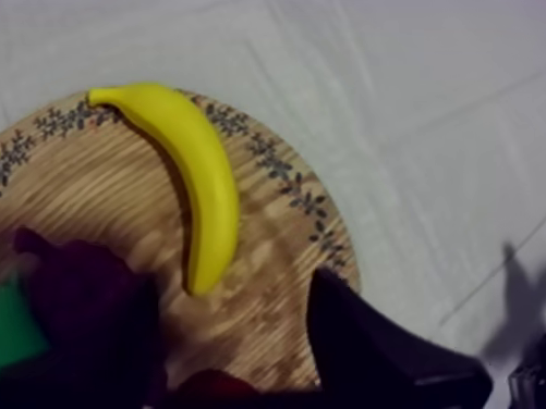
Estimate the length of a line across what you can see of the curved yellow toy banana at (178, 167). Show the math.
True span ≈ 13.8 cm
Opposite edges: (135, 84), (229, 263)
Span in the image = √((229 − 135)² + (263 − 84)²) = 202 px
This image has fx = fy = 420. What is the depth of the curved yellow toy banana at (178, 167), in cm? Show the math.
Distance = focal length × true span ÷ span in the image = 420 × 13.8 ÷ 202 = 28.7 cm
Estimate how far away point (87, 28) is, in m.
0.322
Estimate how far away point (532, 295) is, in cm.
38.7
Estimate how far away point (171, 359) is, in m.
0.278
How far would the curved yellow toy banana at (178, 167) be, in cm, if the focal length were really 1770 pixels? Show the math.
Distance = focal length × true span ÷ span in the image = 1770 × 13.8 ÷ 202 = 120.9 cm
